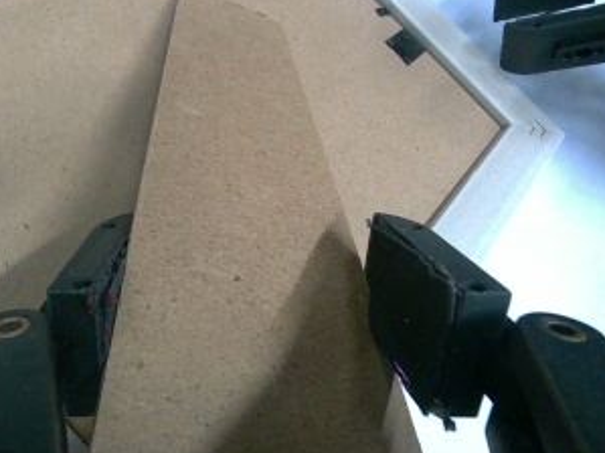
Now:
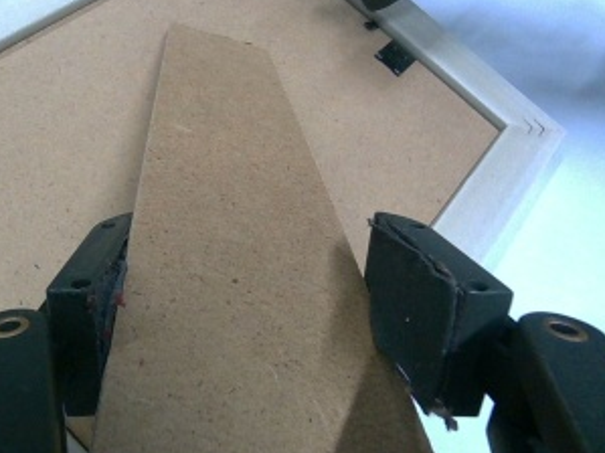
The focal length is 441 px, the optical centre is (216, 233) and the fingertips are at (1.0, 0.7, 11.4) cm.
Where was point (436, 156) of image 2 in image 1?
[442, 147]
